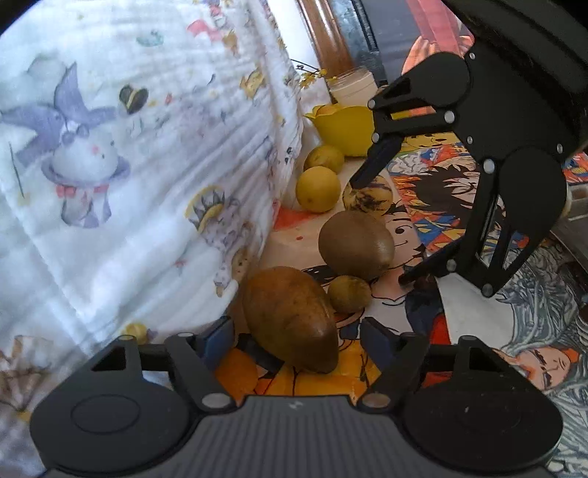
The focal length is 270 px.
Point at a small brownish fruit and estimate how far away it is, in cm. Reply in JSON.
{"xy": [349, 293], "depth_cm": 17.2}
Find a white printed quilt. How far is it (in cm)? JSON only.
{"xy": [129, 166], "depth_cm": 8.5}
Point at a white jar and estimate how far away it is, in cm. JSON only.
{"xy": [355, 86], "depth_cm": 38.1}
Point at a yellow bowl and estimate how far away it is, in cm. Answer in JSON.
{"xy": [344, 129], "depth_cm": 40.7}
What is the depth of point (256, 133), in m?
0.196
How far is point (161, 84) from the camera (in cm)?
9.9
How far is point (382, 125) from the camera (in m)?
0.169
